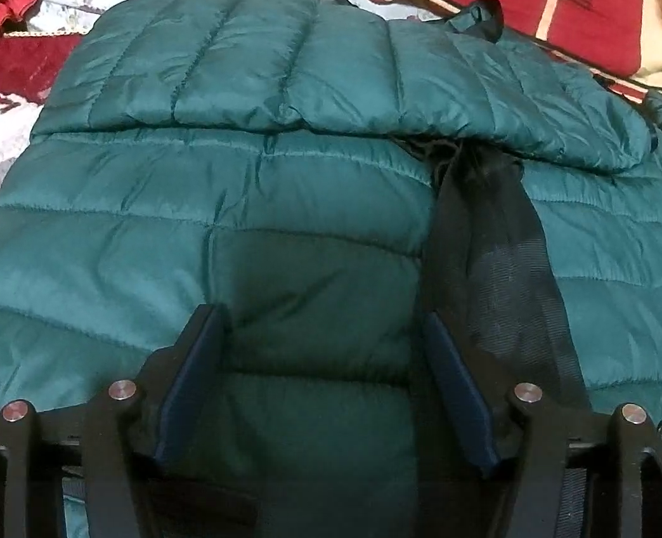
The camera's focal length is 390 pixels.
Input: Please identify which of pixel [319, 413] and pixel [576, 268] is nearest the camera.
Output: pixel [319, 413]
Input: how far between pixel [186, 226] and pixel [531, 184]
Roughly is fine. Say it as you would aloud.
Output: sixteen centimetres
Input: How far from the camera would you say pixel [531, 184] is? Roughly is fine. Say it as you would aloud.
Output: seventeen centimetres
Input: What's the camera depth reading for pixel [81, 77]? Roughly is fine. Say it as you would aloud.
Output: sixteen centimetres
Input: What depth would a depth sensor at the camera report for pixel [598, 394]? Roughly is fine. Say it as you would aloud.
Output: eleven centimetres
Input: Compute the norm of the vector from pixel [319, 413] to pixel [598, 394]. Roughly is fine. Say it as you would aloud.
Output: ten centimetres
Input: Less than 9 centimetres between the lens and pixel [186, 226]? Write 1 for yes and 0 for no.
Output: 0
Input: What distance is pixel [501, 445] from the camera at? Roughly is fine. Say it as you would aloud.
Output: seven centimetres
